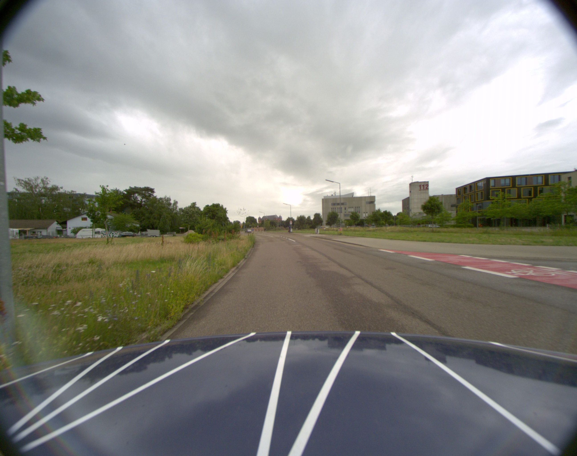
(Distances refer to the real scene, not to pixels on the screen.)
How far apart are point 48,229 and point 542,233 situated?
93736mm

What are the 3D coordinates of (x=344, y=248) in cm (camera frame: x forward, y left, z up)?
(1497, -401, -136)

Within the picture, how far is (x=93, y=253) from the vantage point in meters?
10.4

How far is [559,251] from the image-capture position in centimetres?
973

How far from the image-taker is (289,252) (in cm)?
1412

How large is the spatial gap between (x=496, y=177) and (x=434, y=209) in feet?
175

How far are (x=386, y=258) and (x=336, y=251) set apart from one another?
3.59 meters

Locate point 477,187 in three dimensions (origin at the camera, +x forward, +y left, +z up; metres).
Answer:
(68.83, -63.68, 14.61)

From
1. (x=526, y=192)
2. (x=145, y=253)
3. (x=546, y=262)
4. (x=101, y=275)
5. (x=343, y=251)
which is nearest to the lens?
(x=101, y=275)

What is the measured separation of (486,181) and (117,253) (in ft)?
298

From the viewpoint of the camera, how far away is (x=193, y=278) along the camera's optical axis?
5.01m

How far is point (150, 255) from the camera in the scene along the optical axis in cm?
924

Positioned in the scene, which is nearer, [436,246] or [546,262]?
[546,262]

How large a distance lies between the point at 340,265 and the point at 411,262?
308cm

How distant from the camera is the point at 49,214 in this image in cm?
6762

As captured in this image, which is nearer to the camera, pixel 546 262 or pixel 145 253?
pixel 546 262

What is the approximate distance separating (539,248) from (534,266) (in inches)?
262

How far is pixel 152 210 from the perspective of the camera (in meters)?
79.6

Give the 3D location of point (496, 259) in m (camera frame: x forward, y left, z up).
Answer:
(8.64, -8.81, -1.25)

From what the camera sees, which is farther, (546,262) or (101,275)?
(546,262)

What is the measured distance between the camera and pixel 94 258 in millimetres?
9355

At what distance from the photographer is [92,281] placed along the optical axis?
5.54m

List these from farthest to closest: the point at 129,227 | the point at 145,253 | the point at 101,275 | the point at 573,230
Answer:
the point at 129,227 > the point at 573,230 > the point at 145,253 > the point at 101,275
